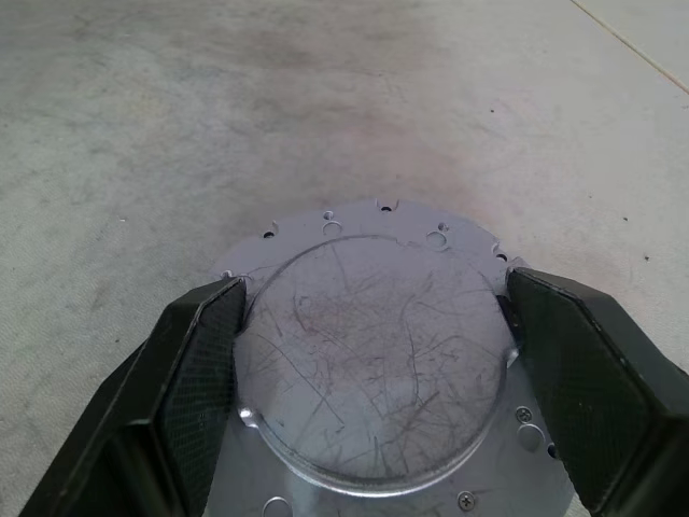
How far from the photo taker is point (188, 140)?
0.177 meters

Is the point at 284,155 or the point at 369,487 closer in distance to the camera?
the point at 369,487

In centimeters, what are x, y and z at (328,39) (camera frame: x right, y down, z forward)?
(-0.5, -11.3, 21.6)

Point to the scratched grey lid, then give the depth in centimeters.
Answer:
(371, 357), 8.8 centimeters

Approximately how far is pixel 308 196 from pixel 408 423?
0.100 m

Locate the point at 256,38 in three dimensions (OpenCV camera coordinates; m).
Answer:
(-0.042, -0.114, 0.216)

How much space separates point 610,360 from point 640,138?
160 mm

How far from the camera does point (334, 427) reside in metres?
0.080

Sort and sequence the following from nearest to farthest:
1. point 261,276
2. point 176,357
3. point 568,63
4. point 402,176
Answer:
point 176,357
point 261,276
point 402,176
point 568,63

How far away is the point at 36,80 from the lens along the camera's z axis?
20.0 centimetres

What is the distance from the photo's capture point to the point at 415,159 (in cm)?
17.1

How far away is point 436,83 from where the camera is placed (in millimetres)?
197

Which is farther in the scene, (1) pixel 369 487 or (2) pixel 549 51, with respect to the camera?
(2) pixel 549 51

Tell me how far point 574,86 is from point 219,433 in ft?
0.695

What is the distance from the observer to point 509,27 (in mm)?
223

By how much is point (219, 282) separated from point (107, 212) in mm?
87

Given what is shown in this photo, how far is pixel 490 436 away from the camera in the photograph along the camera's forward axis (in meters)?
0.081

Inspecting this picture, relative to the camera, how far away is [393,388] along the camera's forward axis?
84mm
